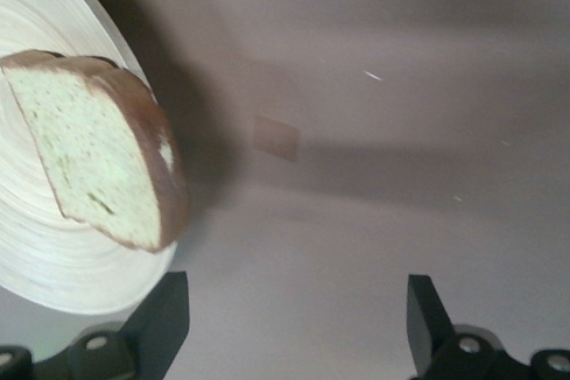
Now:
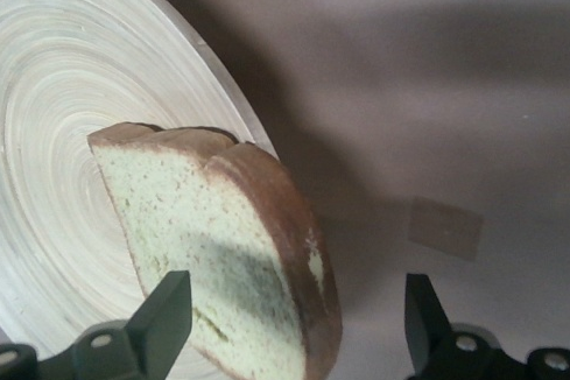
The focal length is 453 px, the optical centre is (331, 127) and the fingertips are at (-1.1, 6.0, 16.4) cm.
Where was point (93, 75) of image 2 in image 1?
[1, 8]
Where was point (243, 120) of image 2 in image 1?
[118, 51]
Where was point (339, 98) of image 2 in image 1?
[202, 40]
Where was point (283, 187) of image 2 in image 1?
[143, 99]
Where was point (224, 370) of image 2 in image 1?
[113, 238]
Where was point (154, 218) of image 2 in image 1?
[56, 125]
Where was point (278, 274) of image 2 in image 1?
[139, 157]
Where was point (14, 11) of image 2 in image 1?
out of view
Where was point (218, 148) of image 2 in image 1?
[100, 71]
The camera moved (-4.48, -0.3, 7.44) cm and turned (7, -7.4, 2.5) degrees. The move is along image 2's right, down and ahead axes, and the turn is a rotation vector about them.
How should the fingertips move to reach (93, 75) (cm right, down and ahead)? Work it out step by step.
Match in image 1: (1, 8)
Lens distortion: small
With the camera's turn undone = (1, 8) rotated by (-7, 7.4, -2.5) degrees = (86, 84)
Disparity in y = 84 - 75 = 9 px, too small to triangulate
Estimated depth ~ 23.2 cm
Right of the camera = (x - centre x) * depth / focal length = (93 - 331) * 23.2 / 453 = -12.2 cm
Down from the camera = (y - centre y) * depth / focal length = (75 - 127) * 23.2 / 453 = -2.7 cm
Offset = (right, down, depth) - fingertips = (-12.2, -2.7, 23.2) - (-1.1, 6.0, 16.4) = (-11.1, -8.7, 6.8) cm
Is that point where the fingertips would close? no
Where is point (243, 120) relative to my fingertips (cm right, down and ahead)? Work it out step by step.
Match in image 1: (118, 51)
Lens distortion: small
With the camera's turn undone = (118, 51) rotated by (-7, 7.4, -2.5) degrees = (186, 117)
Disparity in x = 186 - 243 = -57 px
Pixels from centre = 186 - 331 = -145 px
Depth = (focal length * move right - pixels from centre * move ahead) / disparity = (453 * (-4.48) - (-145) * 7.44) / (-57) = (-2029.44 - (-1078.8)) / (-57) = -950.64 / (-57) = 16.7 cm
Right of the camera = (x - centre x) * depth / focal length = (243 - 331) * 16.7 / 453 = -3.2 cm
Down from the camera = (y - centre y) * depth / focal length = (120 - 127) * 16.7 / 453 = -0.3 cm
Offset = (right, down, depth) - fingertips = (-3.2, -0.3, 16.7) - (-1.1, 6.0, 16.4) = (-2.1, -6.3, 0.3) cm
Is that point where the fingertips would close? no
